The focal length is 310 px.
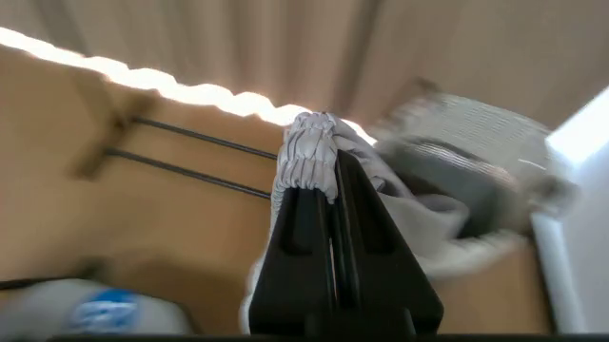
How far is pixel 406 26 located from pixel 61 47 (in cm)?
128.2

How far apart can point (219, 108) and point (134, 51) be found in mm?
376

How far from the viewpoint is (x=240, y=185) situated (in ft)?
3.243

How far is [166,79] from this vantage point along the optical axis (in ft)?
3.878

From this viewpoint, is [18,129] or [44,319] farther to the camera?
[18,129]

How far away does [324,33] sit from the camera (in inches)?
35.92

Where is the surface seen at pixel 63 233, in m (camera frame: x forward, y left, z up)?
(0.861, 0.682, -0.172)

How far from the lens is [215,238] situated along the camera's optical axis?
2.925 feet

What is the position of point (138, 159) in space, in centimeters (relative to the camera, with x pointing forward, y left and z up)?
(100.9, 54.5, 4.5)

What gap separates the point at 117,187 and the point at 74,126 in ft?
1.043

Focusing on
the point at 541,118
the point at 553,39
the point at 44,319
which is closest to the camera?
the point at 44,319

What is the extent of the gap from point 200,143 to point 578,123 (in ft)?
3.993

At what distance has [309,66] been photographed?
1.021 metres

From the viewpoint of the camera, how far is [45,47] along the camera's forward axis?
1.196 metres

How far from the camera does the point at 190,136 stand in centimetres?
108.0

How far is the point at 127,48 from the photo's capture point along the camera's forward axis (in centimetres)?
112.3

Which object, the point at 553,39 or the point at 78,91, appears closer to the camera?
the point at 553,39

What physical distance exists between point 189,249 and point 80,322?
0.351 m

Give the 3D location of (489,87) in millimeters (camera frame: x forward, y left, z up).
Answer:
(942, -574, 263)

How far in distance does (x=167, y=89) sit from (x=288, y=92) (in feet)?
1.565

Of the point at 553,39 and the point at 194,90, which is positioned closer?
the point at 553,39

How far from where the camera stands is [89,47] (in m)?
1.148

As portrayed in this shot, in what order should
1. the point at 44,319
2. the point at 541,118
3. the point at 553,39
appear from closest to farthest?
the point at 44,319, the point at 553,39, the point at 541,118
